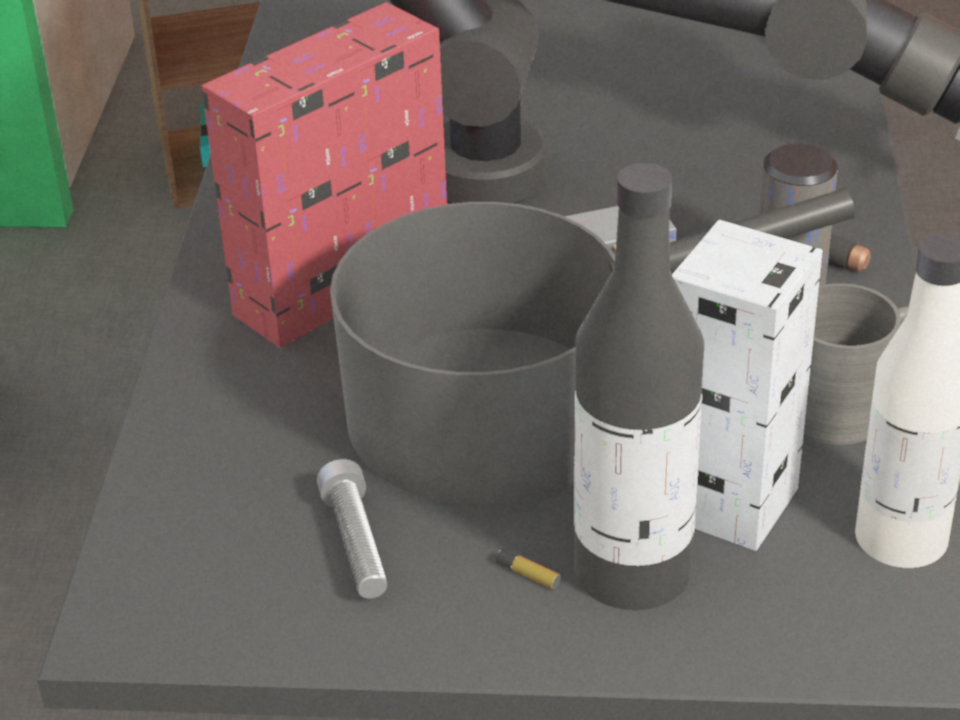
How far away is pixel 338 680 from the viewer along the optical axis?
1165mm

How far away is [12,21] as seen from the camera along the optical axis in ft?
8.90

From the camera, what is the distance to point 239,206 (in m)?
1.38

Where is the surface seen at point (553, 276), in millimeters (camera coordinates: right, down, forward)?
(54, -61, 1384)

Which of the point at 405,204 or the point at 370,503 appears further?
the point at 405,204

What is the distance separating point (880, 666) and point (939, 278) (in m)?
0.24

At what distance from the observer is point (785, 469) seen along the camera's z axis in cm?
124.6

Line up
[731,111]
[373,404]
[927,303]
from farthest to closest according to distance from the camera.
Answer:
[731,111] → [373,404] → [927,303]

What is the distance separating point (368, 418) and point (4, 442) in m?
1.38

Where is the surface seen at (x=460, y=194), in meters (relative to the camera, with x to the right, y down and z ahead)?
(-0.016, -0.136, 1.561)

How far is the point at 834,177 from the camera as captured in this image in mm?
1359

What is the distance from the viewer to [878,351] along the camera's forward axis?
1279 millimetres

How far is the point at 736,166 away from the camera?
1.61m

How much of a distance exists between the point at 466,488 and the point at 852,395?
272 mm

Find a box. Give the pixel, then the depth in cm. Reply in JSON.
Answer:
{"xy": [750, 374], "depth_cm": 116.0}

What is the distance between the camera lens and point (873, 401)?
1.18 m

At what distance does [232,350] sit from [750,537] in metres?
0.43

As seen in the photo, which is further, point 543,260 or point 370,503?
point 543,260
